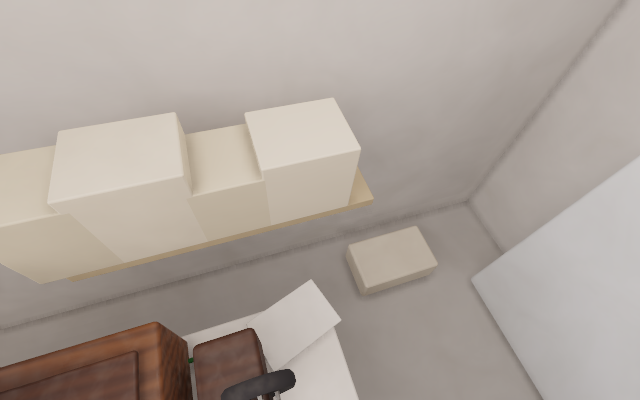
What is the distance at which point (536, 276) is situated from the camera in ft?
5.378

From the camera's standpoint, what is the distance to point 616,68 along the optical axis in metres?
1.358

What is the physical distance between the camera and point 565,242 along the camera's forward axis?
1.471 metres

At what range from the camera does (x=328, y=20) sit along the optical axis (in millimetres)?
958

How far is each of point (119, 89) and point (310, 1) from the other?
604mm

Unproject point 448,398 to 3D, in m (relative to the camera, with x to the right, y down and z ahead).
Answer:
(0.693, 1.070, 1.719)

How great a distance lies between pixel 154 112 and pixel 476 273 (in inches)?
81.99

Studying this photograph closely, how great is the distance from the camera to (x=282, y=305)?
4.013 ft

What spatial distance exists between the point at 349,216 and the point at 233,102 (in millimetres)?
1165

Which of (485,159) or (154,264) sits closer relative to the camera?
(154,264)

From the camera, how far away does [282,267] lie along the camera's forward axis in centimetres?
208.2

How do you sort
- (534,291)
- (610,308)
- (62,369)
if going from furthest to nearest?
(534,291) > (610,308) > (62,369)

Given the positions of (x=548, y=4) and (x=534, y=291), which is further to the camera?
(x=534, y=291)

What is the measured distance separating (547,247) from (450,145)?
690mm

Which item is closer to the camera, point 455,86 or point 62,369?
point 62,369

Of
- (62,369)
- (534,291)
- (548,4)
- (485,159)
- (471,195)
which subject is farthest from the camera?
(471,195)

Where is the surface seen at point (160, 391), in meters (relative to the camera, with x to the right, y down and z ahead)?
(-0.405, 0.486, 0.809)

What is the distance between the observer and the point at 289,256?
2.128 m

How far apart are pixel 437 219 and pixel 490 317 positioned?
0.724 m

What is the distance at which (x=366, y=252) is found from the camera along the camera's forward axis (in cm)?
197.9

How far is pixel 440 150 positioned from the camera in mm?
1759

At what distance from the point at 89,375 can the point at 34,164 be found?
532 mm

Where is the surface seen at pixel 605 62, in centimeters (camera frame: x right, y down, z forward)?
(124.6, -60.0, 139.1)
